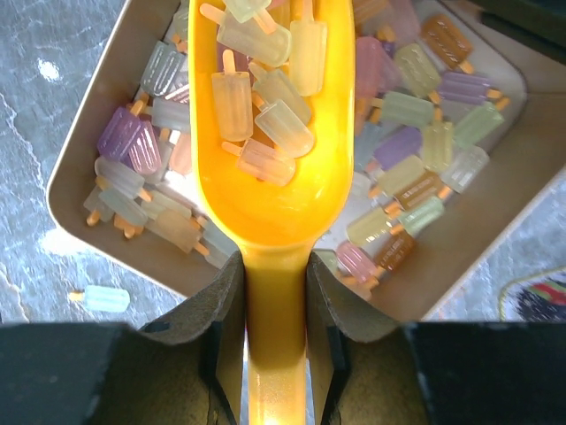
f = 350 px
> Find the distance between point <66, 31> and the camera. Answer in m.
It's 0.187 meters away.
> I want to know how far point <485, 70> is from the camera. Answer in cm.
Estimated at 21.5 centimeters.
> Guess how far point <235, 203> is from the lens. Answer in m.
Its depth is about 0.130 meters.
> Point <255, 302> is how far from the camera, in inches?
Looks like 4.9 inches.
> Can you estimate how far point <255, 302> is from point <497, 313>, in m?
~0.220 meters
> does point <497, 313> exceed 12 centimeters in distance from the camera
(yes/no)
yes
